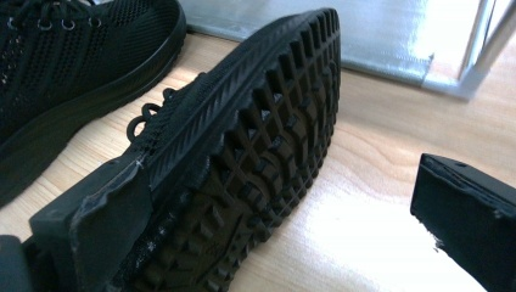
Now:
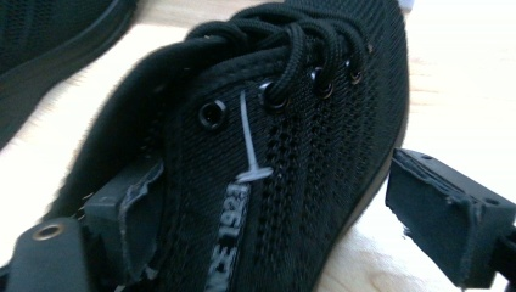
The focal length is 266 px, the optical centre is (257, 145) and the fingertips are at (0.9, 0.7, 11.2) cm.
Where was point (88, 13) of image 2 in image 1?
[136, 56]
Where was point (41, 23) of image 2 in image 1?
[90, 65]
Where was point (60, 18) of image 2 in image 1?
[109, 59]
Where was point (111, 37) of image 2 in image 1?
[152, 79]
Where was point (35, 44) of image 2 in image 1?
[80, 84]
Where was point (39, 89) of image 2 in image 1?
[73, 127]
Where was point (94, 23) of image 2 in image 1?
[138, 66]
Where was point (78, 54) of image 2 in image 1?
[119, 94]
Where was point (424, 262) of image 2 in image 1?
out of view
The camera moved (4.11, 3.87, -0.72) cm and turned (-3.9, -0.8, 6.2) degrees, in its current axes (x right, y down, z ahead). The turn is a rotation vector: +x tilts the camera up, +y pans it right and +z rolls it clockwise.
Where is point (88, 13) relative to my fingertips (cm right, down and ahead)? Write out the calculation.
Match in image 1: (136, 56)
Lens distortion: small
Without the rotation = (136, 56) rotated by (3.9, 0.8, -6.2) degrees = (128, 50)
Parallax in x = 128 - 88 = 40 px
Pixels from centre = 128 - 257 = -129 px
Depth = (focal length * move right - pixels from centre * move ahead) / parallax = (266 * 4.11 - (-129) * (-0.72)) / 40 = (1093.26 - 92.88) / 40 = 1000.38 / 40 = 25.0 cm
Right of the camera ~ -16.2 cm
Down from the camera ~ -12.6 cm
From the fingertips = (right, down, depth) - fingertips = (-16.2, -12.6, 25.0) - (0.9, 0.7, 11.2) = (-17.1, -13.3, 13.8) cm
Between the fingers? no
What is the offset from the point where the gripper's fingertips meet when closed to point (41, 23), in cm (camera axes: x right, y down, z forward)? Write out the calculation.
Match in image 1: (90, 65)
Lens distortion: small
Without the rotation = (90, 65) rotated by (3.9, 0.8, -6.2) degrees = (83, 64)
Parallax in x = 83 - 41 = 42 px
Pixels from centre = 83 - 257 = -174 px
Depth = (focal length * move right - pixels from centre * move ahead) / parallax = (266 * 4.11 - (-174) * (-0.72)) / 42 = (1093.26 - 125.28) / 42 = 967.98 / 42 = 23.0 cm
Right of the camera ~ -18.9 cm
Down from the camera ~ -10.7 cm
From the fingertips = (right, down, depth) - fingertips = (-18.9, -10.7, 23.0) - (0.9, 0.7, 11.2) = (-19.8, -11.4, 11.8) cm
Between the fingers? no
